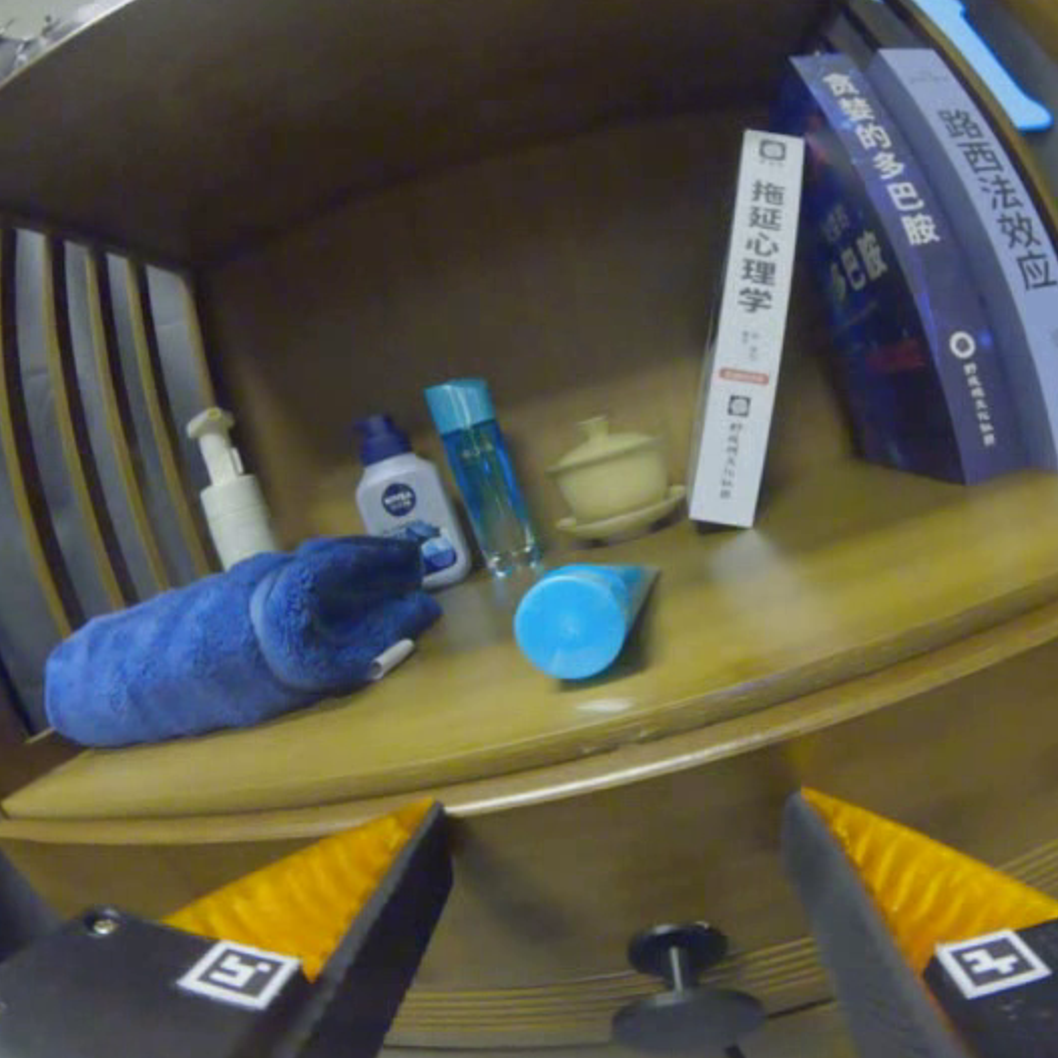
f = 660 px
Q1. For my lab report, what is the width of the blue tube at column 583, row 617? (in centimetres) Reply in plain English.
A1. The span of the blue tube at column 583, row 617 from edge to edge is 2.8 cm.

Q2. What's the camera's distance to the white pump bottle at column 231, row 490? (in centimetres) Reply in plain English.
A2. The distance between the lens and the white pump bottle at column 231, row 490 is 38.4 cm.

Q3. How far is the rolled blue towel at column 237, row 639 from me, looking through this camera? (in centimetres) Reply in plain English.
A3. The range from the camera to the rolled blue towel at column 237, row 639 is 20.0 cm.

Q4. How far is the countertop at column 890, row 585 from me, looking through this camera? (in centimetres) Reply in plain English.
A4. From where the picture was taken, the countertop at column 890, row 585 is about 18.2 cm away.

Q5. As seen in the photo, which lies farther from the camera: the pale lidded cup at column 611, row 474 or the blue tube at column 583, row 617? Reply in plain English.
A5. Comparing the blue tube at column 583, row 617 and the pale lidded cup at column 611, row 474, the more distant object is the pale lidded cup.

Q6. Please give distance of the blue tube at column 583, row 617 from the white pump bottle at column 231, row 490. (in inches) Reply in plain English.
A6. The real-world distance between the blue tube at column 583, row 617 and the white pump bottle at column 231, row 490 is approximately 13.3 in.

